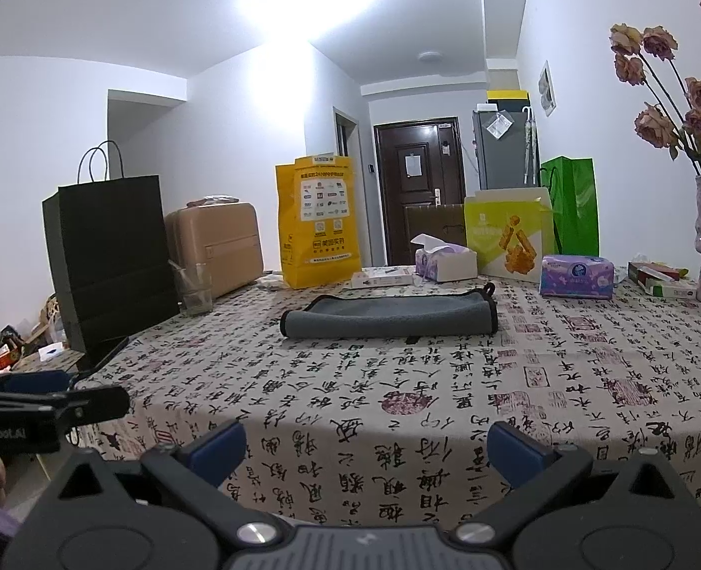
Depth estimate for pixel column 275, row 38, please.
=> roughly 299 cm
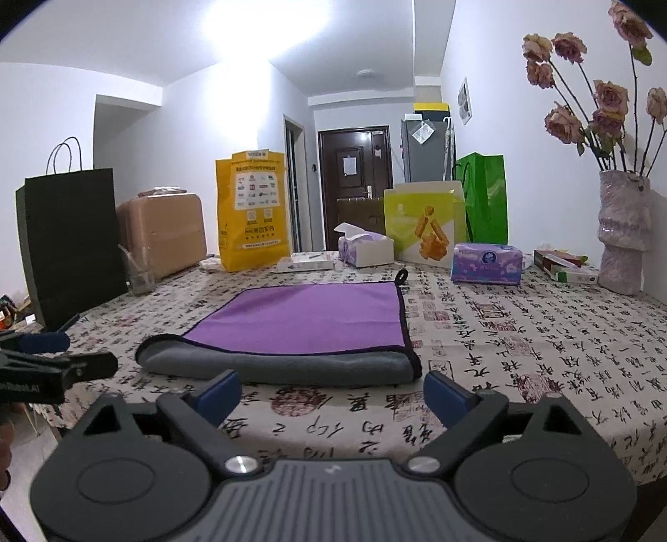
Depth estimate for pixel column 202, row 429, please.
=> roughly 7 cm
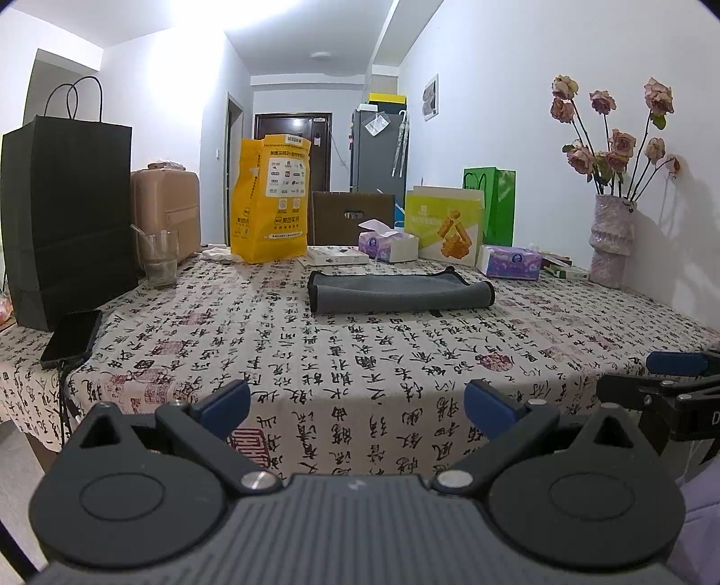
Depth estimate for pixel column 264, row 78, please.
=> roughly 406 cm
